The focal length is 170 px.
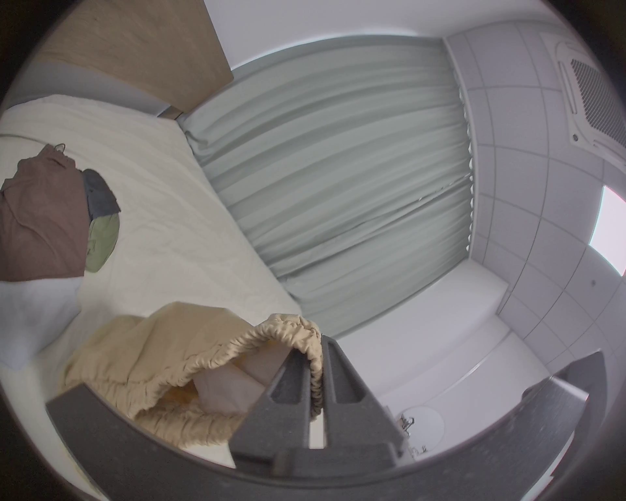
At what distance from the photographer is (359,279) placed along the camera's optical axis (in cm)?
170.7

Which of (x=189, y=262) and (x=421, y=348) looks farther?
(x=421, y=348)

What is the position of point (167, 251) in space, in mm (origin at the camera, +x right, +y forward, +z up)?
(-481, 451, -2)

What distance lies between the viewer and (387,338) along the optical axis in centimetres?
186.6

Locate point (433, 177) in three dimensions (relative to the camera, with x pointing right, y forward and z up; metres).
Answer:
(1.203, 1.379, 0.735)

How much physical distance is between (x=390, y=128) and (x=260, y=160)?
1.045 meters

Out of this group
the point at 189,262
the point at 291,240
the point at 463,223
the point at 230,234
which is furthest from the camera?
the point at 463,223

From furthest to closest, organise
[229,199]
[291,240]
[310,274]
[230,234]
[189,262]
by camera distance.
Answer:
[310,274], [291,240], [229,199], [230,234], [189,262]

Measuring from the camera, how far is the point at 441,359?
65.84 inches

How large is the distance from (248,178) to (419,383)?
294.0cm

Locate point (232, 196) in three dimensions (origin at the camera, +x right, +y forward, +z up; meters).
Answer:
(-0.591, 1.138, 0.400)

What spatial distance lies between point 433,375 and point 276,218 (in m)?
2.664

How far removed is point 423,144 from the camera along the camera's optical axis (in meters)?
1.200

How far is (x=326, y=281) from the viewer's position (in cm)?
162.9

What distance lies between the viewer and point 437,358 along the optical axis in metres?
1.630

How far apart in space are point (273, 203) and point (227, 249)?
50.7 cm

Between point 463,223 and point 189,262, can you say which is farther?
point 463,223

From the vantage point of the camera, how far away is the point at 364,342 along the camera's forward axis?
193.8 centimetres

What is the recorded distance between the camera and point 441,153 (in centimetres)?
127.1

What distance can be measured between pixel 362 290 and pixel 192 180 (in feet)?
5.879

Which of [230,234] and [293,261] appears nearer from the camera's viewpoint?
[230,234]

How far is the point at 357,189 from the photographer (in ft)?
4.260

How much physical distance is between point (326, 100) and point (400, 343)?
8.285ft
